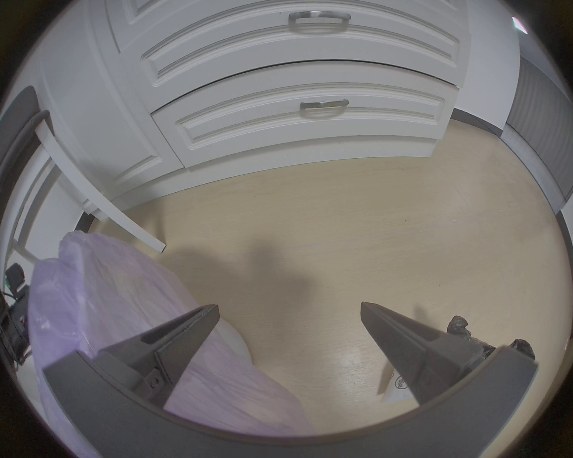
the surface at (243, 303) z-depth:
26 cm
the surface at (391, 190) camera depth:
33 cm
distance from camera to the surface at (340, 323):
21 cm
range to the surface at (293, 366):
19 cm
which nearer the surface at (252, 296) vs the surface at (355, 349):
The surface at (355, 349)
